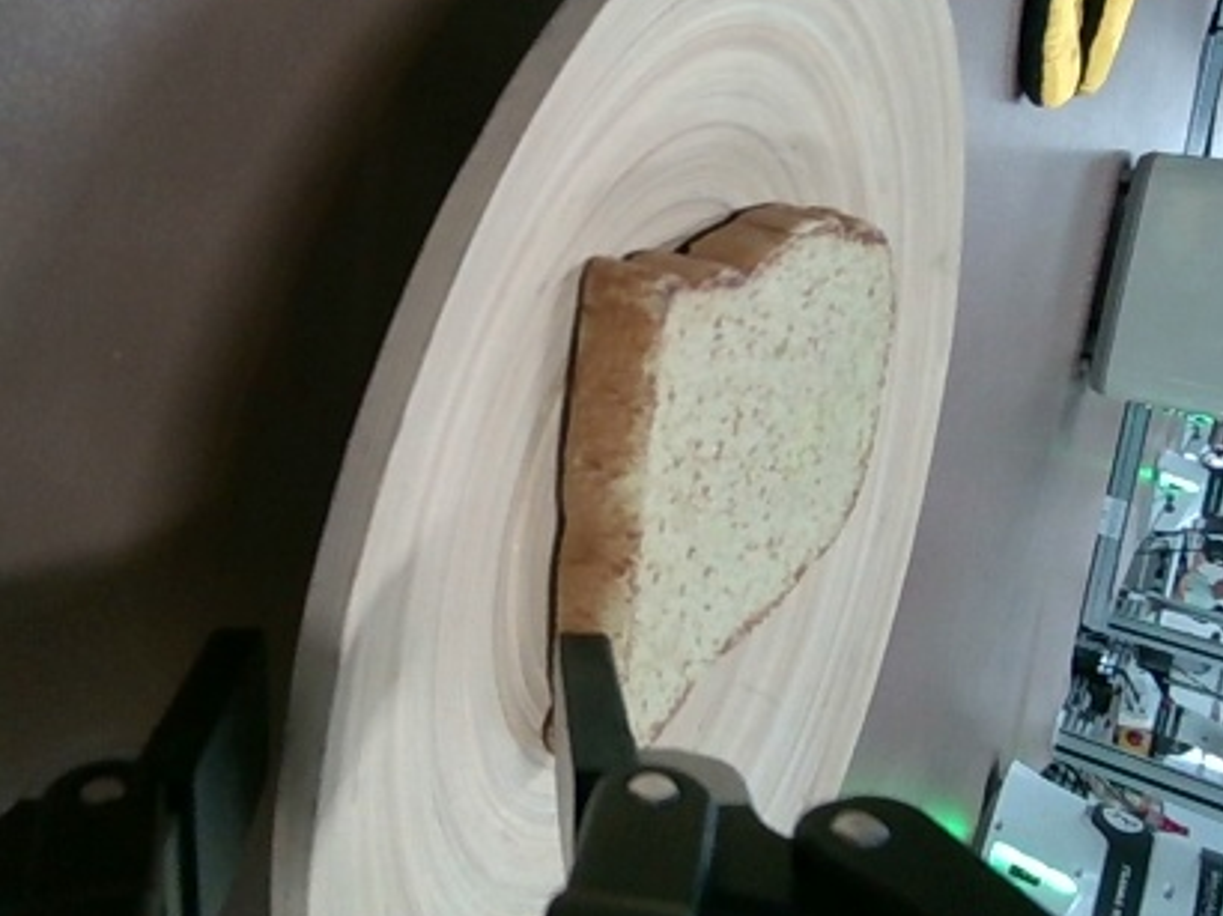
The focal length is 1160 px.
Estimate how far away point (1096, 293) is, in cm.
115.4
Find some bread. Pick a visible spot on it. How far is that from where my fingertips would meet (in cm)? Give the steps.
Where the fingertips would meet: pixel (408, 740), depth ≈ 16.4 cm
Bread: pixel (732, 356), depth ≈ 25.7 cm
Forward = object depth − fingertip depth = 25.7 − 16.4 = 9.3 cm
Right of the fingertips ≈ 6.6 cm
Down from the fingertips ≈ -5.0 cm
Distance = √(forward² + right² + down²) = √(9.3² + 6.6² + (-5.0)²) = 12.5 cm
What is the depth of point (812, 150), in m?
0.303
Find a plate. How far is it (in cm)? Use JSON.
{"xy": [753, 52], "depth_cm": 25.1}
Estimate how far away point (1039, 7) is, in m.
0.609
